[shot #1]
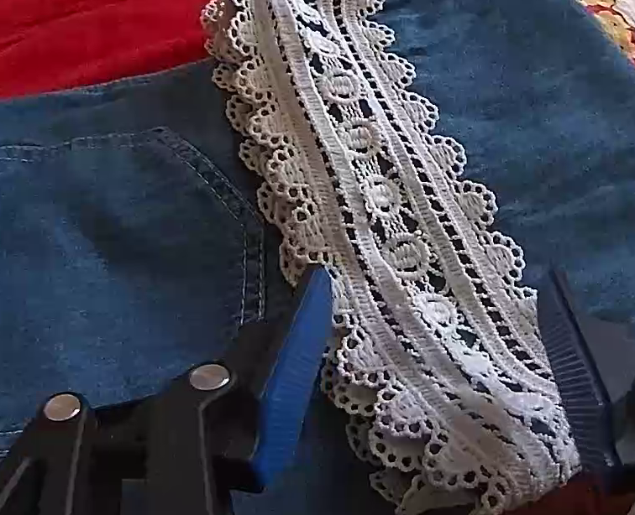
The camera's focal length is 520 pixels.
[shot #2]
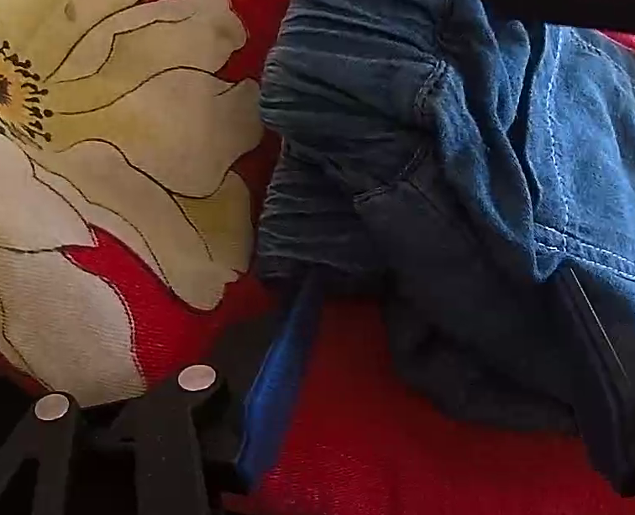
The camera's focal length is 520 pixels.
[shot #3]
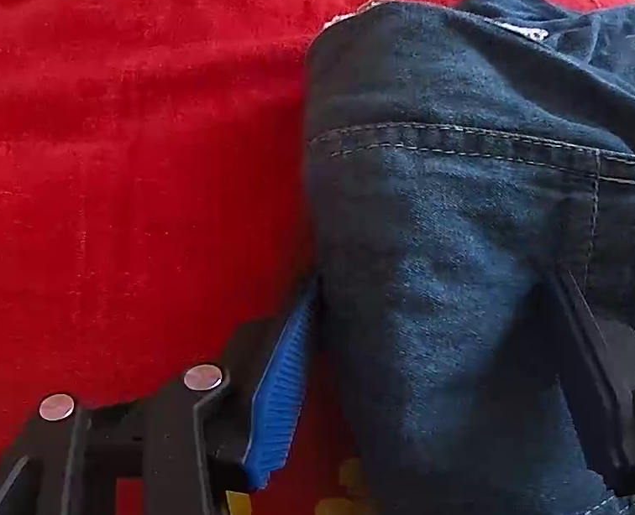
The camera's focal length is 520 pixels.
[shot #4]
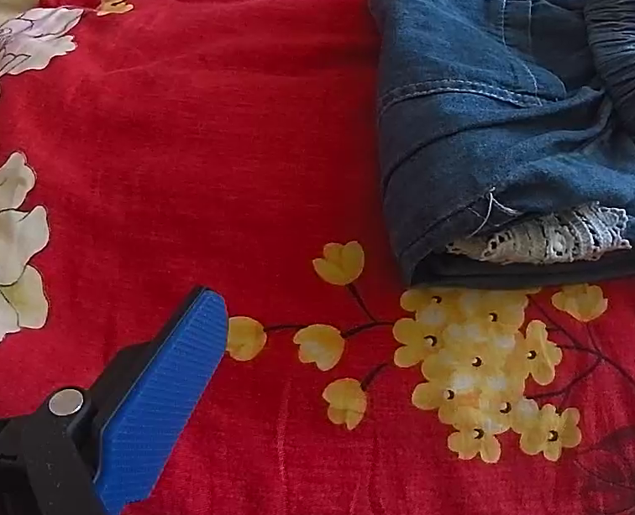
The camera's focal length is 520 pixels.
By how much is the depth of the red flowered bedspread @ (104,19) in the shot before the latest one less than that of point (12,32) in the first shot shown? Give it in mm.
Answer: 62 millimetres
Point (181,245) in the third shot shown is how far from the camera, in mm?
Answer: 140 millimetres
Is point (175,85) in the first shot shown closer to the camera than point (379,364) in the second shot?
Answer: nope
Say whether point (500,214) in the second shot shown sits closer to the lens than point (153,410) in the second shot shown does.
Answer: nope
